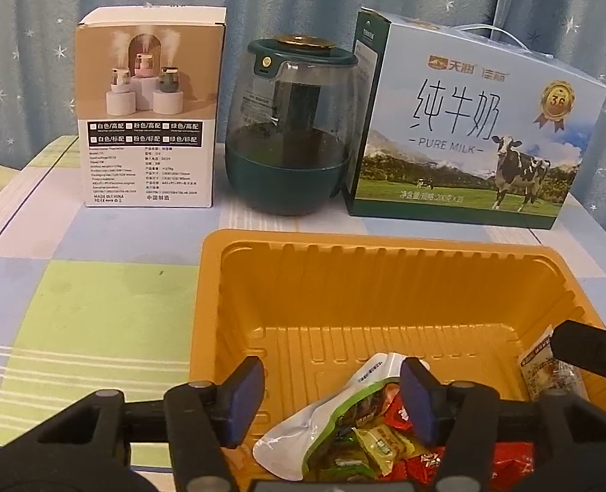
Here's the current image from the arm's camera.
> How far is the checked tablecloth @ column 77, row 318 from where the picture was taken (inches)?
11.2 in
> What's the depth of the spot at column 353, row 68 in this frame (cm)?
36.1 cm
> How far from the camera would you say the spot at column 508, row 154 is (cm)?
41.3 cm
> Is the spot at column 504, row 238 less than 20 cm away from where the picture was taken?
no
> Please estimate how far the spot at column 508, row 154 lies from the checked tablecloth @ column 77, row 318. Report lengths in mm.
436 mm
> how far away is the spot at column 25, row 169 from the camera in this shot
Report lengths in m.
0.442 m
